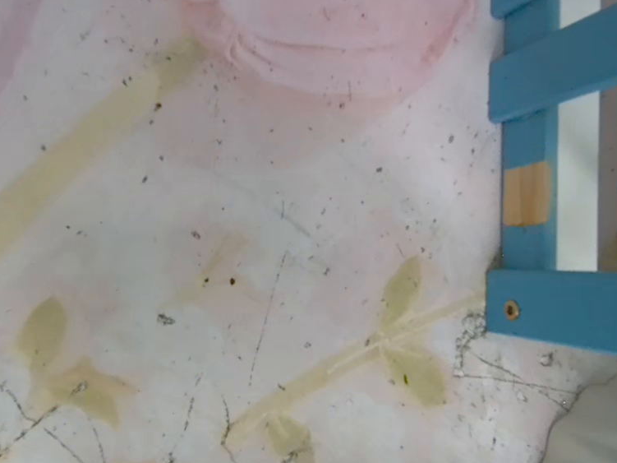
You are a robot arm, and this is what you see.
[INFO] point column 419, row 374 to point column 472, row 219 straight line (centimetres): 5.5
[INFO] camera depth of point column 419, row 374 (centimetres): 19.1
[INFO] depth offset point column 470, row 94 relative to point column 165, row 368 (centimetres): 4.4
